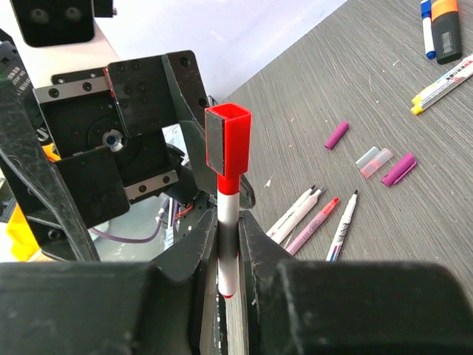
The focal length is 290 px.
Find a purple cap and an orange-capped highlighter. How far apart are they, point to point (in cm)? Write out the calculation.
Purple cap: pixel (344, 126), depth ≈ 39.2 cm
Orange-capped highlighter: pixel (446, 20), depth ≈ 35.8 cm
Difference in the image plane ≈ 17.0 cm
Depth difference = 39.2 − 35.8 = 3.4 cm
Total distance = √(difference in the image plane² + depth difference²) = √(17.0² + 3.4²) = 17.3 cm
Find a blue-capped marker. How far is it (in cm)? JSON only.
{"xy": [431, 55], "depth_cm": 35.8}
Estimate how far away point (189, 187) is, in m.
0.526
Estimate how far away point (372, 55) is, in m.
0.437
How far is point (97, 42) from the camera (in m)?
0.191
